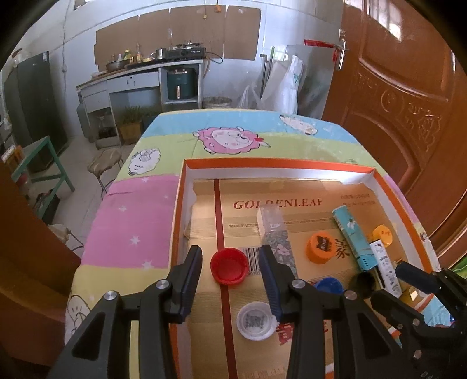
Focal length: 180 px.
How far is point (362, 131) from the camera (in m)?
0.575
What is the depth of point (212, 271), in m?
0.133
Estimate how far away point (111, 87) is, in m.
1.017
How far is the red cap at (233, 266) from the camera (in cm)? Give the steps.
True size ≈ 3.0 cm
Edges: (210, 266), (247, 266)
Size in pixels = 247 − 210 = 37 px
Distance = focal length × true size ÷ size in pixels = 180 × 3.0 ÷ 37 = 14.6 cm
